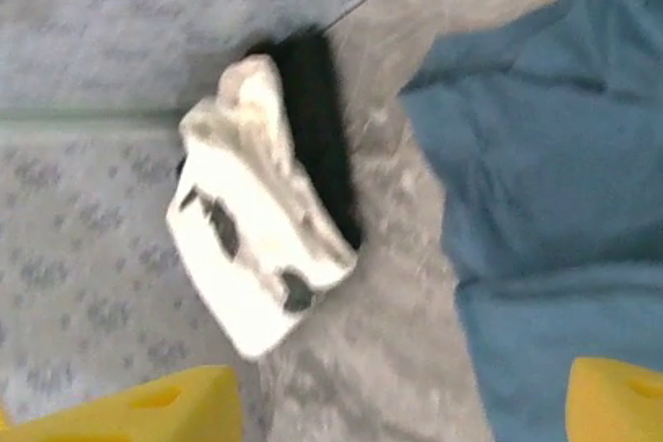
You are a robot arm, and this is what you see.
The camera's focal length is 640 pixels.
[request] tool tip to the cloth at (601, 149), distance please
a. 27.8 centimeters
b. 50.5 centimeters
c. 15.3 centimeters
d. 91.5 centimeters
[reply] a
